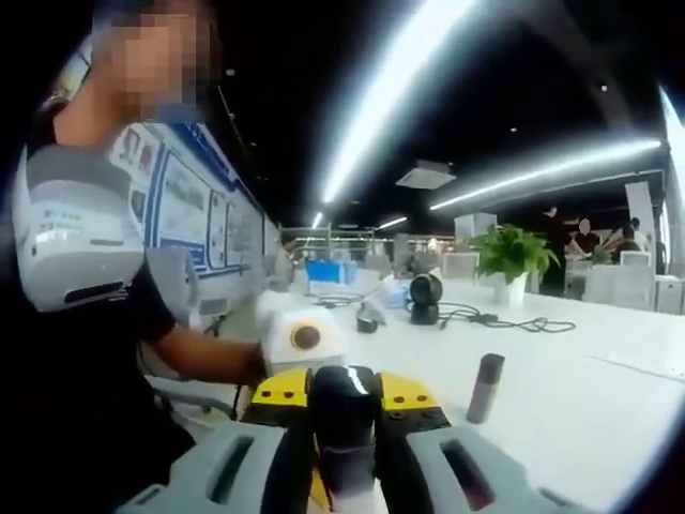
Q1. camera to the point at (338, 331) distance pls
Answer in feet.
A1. Estimated at 0.7 ft.

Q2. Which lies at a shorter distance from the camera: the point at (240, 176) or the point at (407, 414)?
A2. The point at (407, 414) sits closer.

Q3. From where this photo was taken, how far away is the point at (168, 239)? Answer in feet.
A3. It's 4.8 ft away.

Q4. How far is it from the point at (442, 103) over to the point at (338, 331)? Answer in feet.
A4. ~9.1 ft

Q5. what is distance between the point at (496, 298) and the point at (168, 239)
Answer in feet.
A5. The distance is about 7.6 ft.

